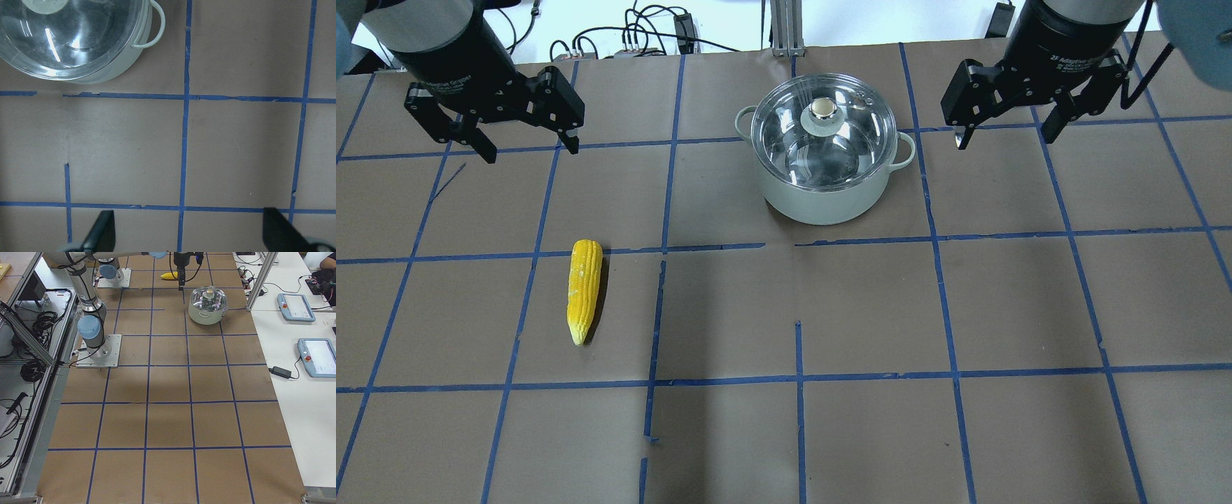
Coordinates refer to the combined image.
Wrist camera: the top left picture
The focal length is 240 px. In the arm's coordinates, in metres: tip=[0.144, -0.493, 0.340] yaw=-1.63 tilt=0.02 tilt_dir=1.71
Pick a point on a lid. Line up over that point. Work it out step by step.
Lid: at (68, 31)
Spot straight below the gripper: (178, 138)
Gap right in the image ≈ -0.189 m
Gap up in the image ≈ 0.199 m
Image right, in the arm's axes = (cos(yaw), sin(yaw)) = (cos(-1.63), sin(-1.63)) = (-0.059, -0.998)
Image up, in the arm's axes = (-sin(yaw), cos(yaw)) = (0.998, -0.059)
Move = gap right × image right + gap up × image up = -0.189 × (-0.059, -0.998) + 0.199 × (0.998, -0.059) = (0.210, 0.177) m
New position = tip + move = (0.144, -0.493) + (0.210, 0.177) = (0.354, -0.316) m
Distance to move = √(0.210² + 0.177²) = 0.275 m
Lined up already (within 0.02 m)? 0.275 ≥ 0.02, so no
